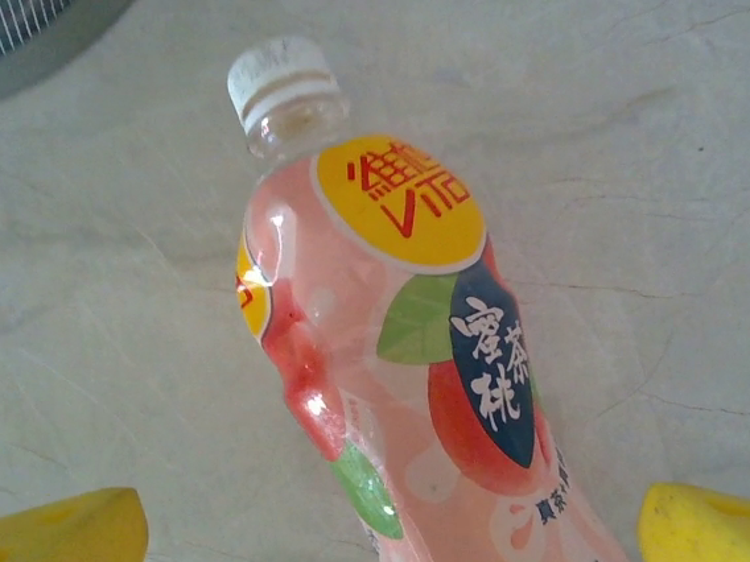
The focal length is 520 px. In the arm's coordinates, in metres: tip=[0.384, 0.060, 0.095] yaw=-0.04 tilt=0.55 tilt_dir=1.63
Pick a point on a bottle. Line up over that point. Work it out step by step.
Bottle: pixel (378, 302)
Spot straight below the gripper: (396, 485)
Offset right in the picture ~ -0.004 m
Offset up in the picture ~ 0.040 m
Picture right, in the arm's axes = (cos(yaw), sin(yaw)) = (cos(-0.04), sin(-0.04)) = (0.999, -0.040)
Picture up, in the arm's axes = (-sin(yaw), cos(yaw)) = (0.040, 0.999)
Move = offset right * picture right + offset up * picture up = -0.004 * (0.999, -0.040) + 0.040 * (0.040, 0.999) = (-0.002, 0.040) m
Goal = tip + move = (0.384, 0.060) + (-0.002, 0.040) = (0.382, 0.100) m
Length of the move = sqrt((-0.002)**2 + 0.040**2) = 0.040 m
Already lined up (within 0.02 m)? 0.040 >= 0.02, so no
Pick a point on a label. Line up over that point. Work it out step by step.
Label: pixel (404, 205)
Spot straight below the gripper: (396, 485)
Offset right in the picture ~ 0.003 m
Offset up in the picture ~ 0.062 m
Picture right, in the arm's axes = (cos(yaw), sin(yaw)) = (cos(-0.04), sin(-0.04)) = (0.999, -0.040)
Picture up, in the arm's axes = (-sin(yaw), cos(yaw)) = (0.040, 0.999)
Move = offset right * picture right + offset up * picture up = 0.003 * (0.999, -0.040) + 0.062 * (0.040, 0.999) = (0.005, 0.062) m
Goal = tip + move = (0.384, 0.060) + (0.005, 0.062) = (0.389, 0.122) m
Length of the move = sqrt(0.005**2 + 0.062**2) = 0.062 m
Already lined up (within 0.02 m)? 0.062 >= 0.02, so no
